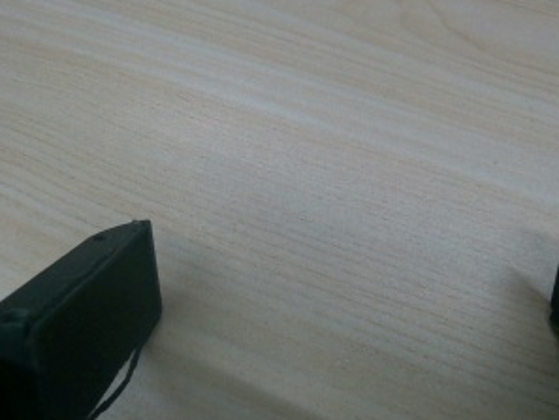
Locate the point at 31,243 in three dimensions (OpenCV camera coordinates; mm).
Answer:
(-63, 9, 111)

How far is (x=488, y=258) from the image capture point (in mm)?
98

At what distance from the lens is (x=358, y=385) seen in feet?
0.29

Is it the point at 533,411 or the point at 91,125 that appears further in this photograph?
the point at 91,125

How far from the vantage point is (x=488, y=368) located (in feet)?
0.29

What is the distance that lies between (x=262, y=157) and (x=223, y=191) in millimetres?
15

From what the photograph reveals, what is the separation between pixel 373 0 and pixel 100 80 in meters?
0.10

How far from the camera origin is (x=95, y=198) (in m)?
0.12

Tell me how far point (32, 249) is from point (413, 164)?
0.10 meters

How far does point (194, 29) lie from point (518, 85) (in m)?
0.11

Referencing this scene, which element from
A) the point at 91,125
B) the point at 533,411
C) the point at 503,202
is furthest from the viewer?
the point at 91,125

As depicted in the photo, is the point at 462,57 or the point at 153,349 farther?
the point at 462,57

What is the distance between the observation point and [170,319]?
99mm

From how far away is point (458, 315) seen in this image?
0.09 metres

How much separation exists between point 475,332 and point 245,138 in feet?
0.26

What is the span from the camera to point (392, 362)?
0.09m

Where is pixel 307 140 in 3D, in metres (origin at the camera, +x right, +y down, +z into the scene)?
(0.008, -0.020, 0.119)

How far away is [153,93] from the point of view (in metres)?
0.13

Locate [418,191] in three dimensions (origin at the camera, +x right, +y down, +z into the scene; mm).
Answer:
(38, -5, 108)

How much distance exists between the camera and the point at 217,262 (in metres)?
0.10

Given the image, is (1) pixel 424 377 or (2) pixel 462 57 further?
(2) pixel 462 57

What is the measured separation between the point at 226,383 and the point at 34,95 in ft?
0.35

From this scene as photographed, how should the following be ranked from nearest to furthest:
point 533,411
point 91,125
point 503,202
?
point 533,411
point 503,202
point 91,125
